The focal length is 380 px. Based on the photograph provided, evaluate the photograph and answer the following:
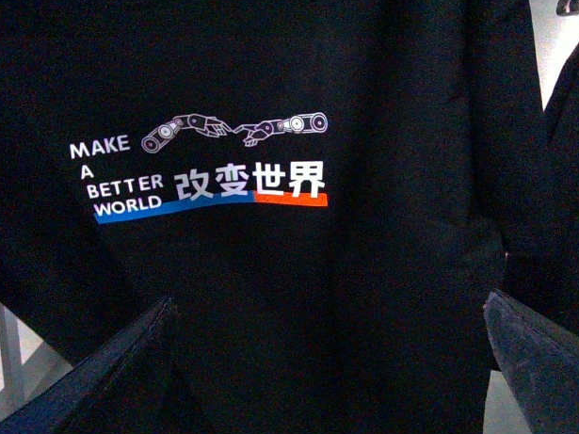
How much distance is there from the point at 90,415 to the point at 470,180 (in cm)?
30.4

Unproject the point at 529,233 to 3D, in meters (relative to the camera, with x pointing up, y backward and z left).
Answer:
(-0.013, -0.308, -0.200)

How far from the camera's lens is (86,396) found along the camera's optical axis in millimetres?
66

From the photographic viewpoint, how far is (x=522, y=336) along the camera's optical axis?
0.277ft

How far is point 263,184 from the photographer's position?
1.102 ft

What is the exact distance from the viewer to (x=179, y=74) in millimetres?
293

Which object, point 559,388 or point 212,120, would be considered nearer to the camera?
point 559,388

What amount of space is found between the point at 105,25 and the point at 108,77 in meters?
0.037

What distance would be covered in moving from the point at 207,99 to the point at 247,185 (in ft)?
0.264

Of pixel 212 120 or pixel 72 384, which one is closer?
pixel 72 384

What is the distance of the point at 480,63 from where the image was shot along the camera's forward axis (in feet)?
0.877

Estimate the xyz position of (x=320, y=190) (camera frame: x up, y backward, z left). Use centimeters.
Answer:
(2.3, -33.4, -2.8)

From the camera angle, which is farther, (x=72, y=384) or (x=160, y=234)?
(x=160, y=234)

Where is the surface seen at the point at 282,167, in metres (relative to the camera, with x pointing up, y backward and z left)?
(0.044, -0.329, 0.006)

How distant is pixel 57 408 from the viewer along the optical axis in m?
0.064

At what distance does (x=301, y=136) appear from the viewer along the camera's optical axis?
1.040ft

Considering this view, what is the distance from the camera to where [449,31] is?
254 mm

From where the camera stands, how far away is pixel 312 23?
277 mm

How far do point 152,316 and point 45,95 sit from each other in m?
0.300

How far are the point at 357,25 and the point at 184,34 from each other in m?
0.129

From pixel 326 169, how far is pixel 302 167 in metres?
0.021
